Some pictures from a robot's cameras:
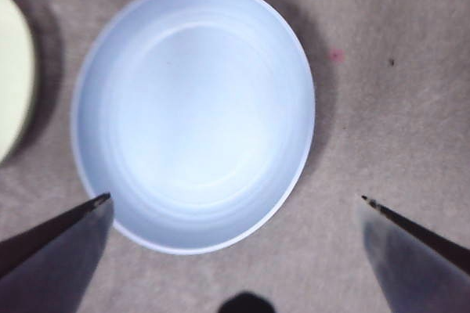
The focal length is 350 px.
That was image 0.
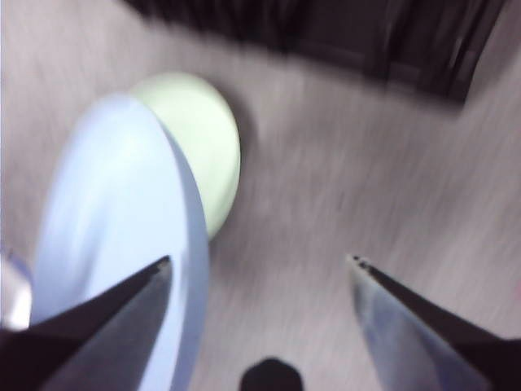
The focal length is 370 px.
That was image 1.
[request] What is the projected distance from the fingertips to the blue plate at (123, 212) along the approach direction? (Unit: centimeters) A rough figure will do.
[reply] 10
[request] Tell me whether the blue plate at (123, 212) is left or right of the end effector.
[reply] left
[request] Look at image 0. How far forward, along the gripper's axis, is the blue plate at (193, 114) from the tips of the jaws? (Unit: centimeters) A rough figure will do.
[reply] 15
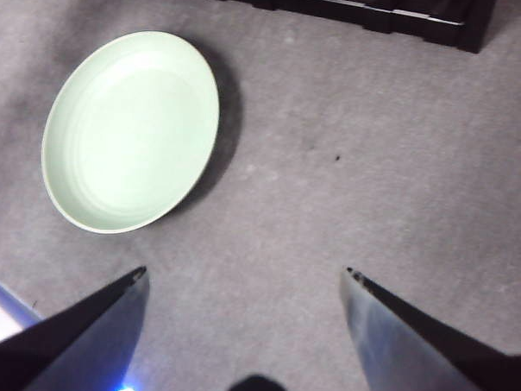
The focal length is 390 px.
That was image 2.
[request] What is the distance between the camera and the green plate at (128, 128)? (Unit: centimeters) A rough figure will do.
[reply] 39
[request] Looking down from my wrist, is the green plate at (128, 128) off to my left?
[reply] yes
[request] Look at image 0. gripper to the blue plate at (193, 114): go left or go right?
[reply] left
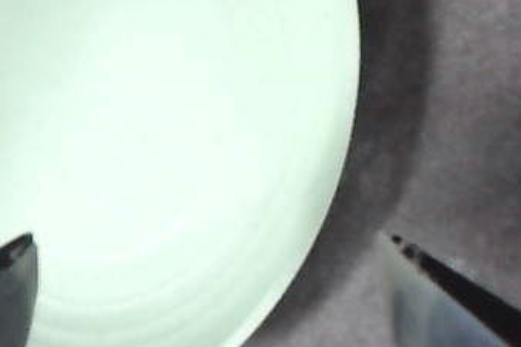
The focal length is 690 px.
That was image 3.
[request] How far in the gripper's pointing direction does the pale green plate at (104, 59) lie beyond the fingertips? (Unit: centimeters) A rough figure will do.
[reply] 11
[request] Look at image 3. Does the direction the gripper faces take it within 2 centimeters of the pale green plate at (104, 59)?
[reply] no
